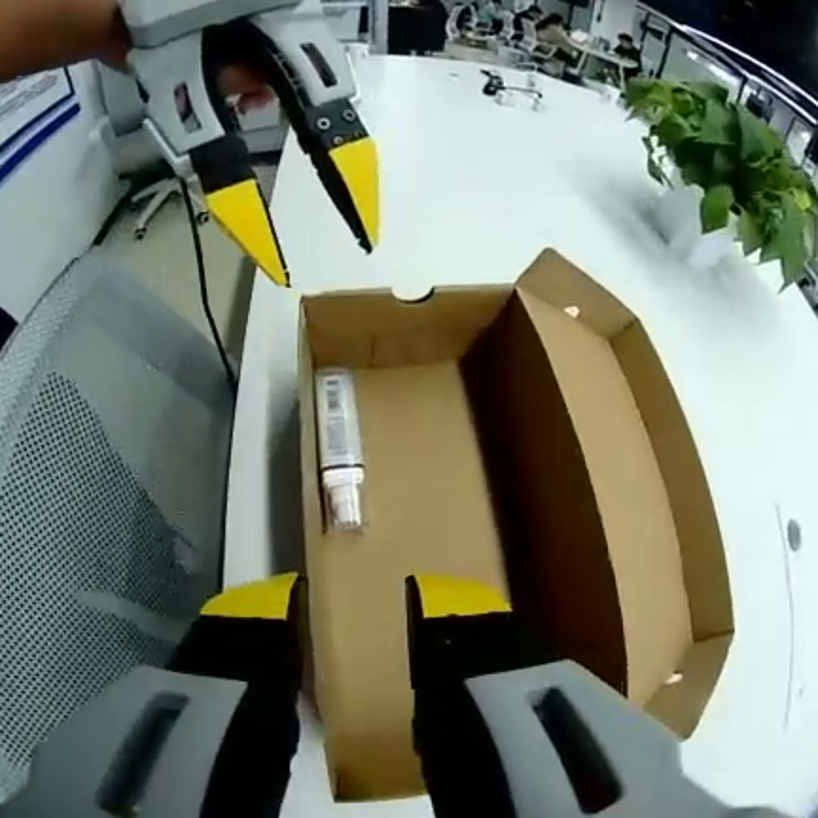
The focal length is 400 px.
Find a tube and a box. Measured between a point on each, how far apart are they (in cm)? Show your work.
Tube: pixel (339, 444), depth ≈ 26.8 cm
Box: pixel (413, 542), depth ≈ 26.0 cm
Offset across the image ≈ 8.5 cm
Depth offset = 26.8 - 26.0 = 0.8 cm
Total distance = √(offset across the image² + depth offset²) = √(8.5² + 0.8²) = 8.5 cm
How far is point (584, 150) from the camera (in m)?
0.613
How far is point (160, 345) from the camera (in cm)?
27.7
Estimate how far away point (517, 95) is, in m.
0.774
